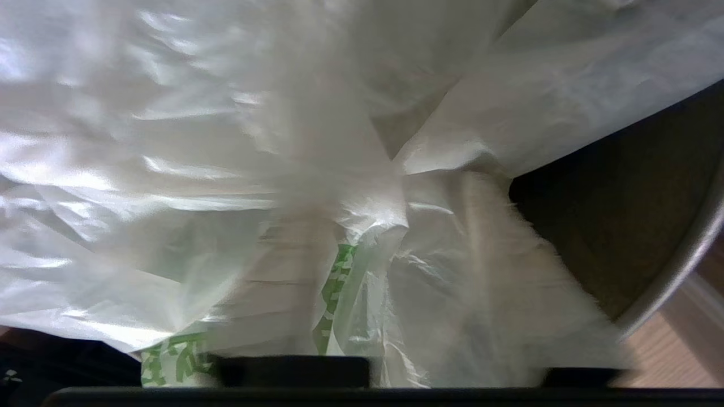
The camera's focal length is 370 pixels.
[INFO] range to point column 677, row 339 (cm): 45
